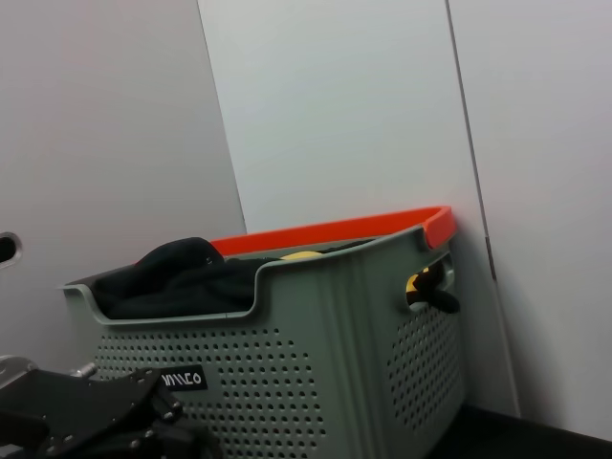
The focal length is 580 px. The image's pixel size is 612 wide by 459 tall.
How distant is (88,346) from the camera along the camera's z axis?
56.1 centimetres

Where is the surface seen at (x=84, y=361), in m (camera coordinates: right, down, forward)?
(-0.223, 0.128, 0.571)

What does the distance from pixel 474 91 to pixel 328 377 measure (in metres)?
0.311

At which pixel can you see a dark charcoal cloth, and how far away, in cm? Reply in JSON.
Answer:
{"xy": [183, 277], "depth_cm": 52.1}

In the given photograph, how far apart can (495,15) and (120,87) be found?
46.0 centimetres

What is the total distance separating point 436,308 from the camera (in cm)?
49.2

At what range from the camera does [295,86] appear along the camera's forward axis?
0.726 metres

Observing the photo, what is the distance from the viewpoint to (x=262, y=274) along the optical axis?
0.425 metres

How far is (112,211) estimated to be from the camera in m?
0.734

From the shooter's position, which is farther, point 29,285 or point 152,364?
point 29,285

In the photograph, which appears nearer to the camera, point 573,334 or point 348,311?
point 348,311

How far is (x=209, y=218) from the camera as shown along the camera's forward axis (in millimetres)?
818

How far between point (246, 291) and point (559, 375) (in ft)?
1.043

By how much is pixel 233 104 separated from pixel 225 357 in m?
0.444

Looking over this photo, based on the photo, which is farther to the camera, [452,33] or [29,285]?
[29,285]

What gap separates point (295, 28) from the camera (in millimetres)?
705

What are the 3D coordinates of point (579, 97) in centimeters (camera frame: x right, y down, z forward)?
(22.5, -11.3, 49.2)

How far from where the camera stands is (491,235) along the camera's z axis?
57.5 centimetres
